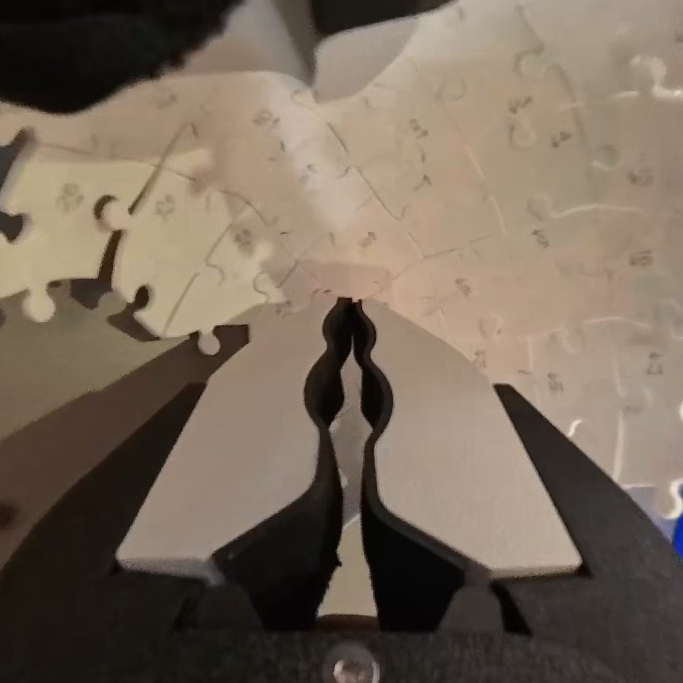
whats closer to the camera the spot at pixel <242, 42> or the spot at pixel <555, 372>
The spot at pixel <242, 42>.
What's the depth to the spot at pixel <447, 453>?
7.9 cm.
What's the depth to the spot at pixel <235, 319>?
13.1 cm.
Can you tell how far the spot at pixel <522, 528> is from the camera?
6.7 cm.
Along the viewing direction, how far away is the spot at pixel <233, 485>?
7.4 cm.
